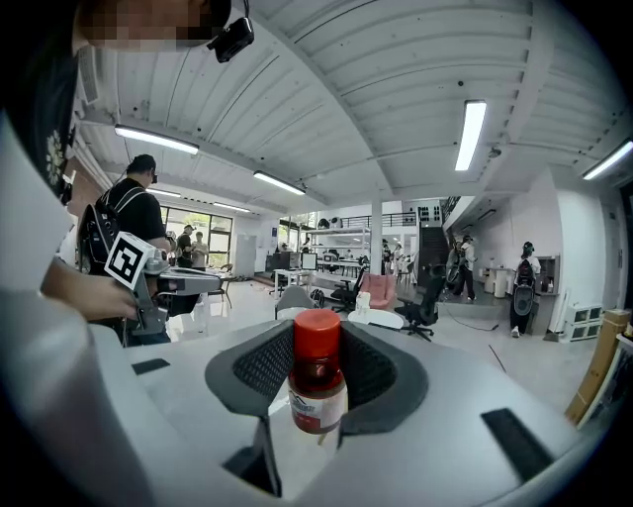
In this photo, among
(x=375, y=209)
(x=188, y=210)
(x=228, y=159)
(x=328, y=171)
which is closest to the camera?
(x=228, y=159)

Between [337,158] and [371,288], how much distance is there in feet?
8.569

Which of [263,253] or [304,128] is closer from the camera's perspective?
[304,128]

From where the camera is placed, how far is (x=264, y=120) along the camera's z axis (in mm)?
1554

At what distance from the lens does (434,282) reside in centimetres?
167.8

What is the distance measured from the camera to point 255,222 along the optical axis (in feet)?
20.607

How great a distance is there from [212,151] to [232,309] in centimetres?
315.8

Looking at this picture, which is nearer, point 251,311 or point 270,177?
point 270,177

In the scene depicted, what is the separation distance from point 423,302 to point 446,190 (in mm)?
2585

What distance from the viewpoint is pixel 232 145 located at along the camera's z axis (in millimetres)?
1999

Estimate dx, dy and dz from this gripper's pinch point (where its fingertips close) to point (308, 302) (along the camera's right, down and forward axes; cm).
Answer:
(-10.9, 61.2, 176.0)

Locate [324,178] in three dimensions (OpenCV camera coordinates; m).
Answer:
(0.178, -1.655, 3.227)

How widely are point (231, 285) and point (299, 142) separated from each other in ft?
16.238

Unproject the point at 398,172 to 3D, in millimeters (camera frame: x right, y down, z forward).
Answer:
(1629, -1573, 2596)

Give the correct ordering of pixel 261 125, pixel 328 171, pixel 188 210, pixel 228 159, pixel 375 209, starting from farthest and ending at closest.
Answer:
1. pixel 188 210
2. pixel 375 209
3. pixel 328 171
4. pixel 228 159
5. pixel 261 125

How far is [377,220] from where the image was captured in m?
3.543

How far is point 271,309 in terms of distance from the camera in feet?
10.500

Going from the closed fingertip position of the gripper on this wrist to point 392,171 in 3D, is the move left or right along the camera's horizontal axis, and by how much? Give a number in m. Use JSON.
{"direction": "right", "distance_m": 1.511}

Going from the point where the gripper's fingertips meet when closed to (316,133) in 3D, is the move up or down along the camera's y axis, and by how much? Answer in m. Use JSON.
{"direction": "up", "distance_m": 1.742}

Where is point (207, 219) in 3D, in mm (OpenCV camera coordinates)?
(-4617, -1329, 5394)

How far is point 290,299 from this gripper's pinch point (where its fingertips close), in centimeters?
186.9

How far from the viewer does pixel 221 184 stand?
3499 millimetres

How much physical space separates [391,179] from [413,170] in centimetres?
57.2

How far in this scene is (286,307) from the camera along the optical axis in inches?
71.39

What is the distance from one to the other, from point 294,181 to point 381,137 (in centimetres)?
223.1

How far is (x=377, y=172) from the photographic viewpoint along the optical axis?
244.1 cm

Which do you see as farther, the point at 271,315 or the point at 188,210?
the point at 188,210
